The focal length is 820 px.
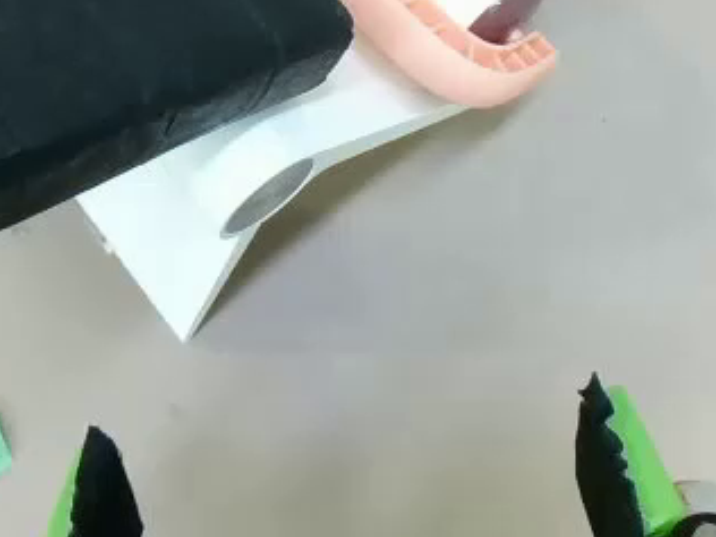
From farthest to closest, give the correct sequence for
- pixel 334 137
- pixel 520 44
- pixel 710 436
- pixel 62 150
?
1. pixel 710 436
2. pixel 520 44
3. pixel 334 137
4. pixel 62 150

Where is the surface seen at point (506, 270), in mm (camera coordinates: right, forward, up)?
(44, 239, -1)

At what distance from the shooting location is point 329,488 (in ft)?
0.789

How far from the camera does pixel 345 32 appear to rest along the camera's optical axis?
0.151 metres

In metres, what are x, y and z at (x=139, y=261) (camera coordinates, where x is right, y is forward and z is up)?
(-0.065, 0.237, 0.002)

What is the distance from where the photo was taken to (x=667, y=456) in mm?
232

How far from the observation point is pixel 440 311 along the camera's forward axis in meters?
0.240

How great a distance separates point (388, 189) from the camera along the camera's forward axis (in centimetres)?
24.3

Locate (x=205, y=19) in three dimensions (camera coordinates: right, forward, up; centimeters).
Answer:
(-2.5, 12.7, 4.0)

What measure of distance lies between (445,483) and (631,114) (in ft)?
0.407

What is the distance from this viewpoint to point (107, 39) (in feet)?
0.372

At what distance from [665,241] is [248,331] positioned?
0.129m

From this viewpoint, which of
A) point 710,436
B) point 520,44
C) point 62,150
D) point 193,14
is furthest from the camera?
point 710,436

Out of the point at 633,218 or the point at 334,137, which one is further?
the point at 633,218

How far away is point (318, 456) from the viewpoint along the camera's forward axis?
0.241 m

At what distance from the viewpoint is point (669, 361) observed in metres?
0.233

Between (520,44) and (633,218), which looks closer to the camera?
(520,44)

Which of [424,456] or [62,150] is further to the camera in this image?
[424,456]

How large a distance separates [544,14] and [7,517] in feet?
0.782

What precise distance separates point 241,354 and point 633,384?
11.8 cm

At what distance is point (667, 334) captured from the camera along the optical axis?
0.234 meters

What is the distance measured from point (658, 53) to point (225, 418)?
174 mm

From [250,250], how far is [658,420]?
5.25 inches
